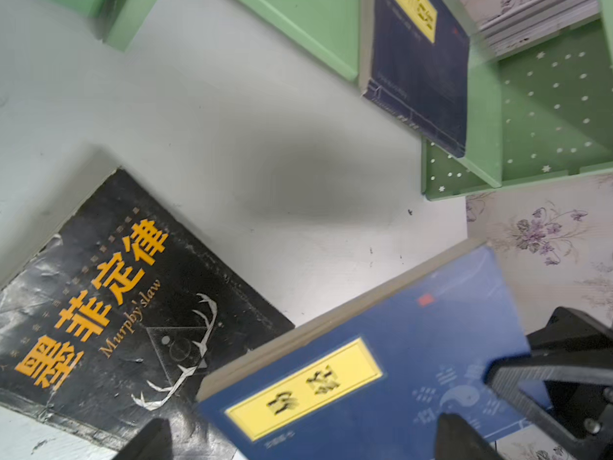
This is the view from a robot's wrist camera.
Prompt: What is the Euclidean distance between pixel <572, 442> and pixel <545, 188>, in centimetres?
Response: 63.6 cm.

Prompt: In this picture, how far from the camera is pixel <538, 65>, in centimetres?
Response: 49.2 cm.

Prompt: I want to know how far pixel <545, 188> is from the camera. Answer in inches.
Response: 27.4 in.

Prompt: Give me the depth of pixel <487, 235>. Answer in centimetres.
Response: 77.3 cm.

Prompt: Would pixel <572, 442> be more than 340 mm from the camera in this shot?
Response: No.

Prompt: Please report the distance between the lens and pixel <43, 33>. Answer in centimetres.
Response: 23.5 cm.

